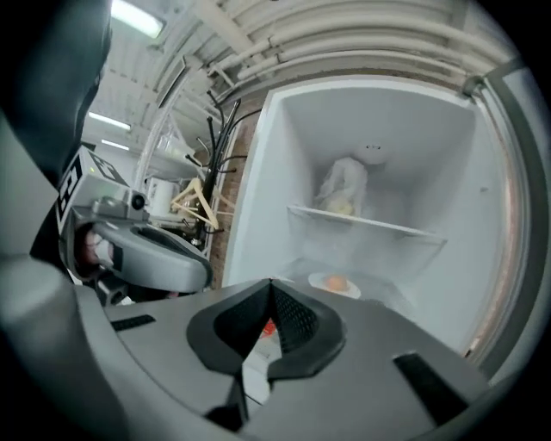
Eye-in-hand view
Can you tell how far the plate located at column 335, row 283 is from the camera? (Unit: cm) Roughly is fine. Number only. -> 32
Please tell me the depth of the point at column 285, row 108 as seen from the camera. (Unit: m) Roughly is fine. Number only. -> 0.25
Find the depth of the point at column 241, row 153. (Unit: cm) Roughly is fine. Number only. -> 111
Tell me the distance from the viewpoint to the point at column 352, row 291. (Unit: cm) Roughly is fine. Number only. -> 30
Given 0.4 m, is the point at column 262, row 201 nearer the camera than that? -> Yep.
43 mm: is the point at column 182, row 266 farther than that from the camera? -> Yep.
